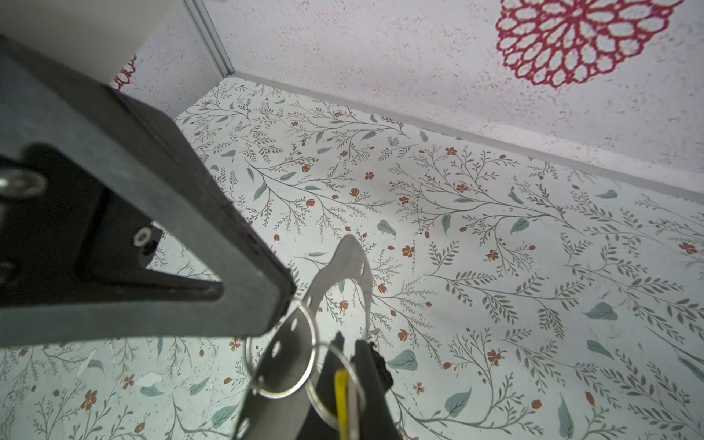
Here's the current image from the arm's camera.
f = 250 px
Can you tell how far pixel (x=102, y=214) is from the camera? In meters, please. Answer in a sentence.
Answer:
Measured from the camera, pixel (x=102, y=214) is 0.07 meters away.
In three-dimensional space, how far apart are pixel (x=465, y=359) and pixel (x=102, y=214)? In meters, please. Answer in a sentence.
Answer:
The segment joining pixel (x=465, y=359) and pixel (x=102, y=214) has a length of 0.31 meters.
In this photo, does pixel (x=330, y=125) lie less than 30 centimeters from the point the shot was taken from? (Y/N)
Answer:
N
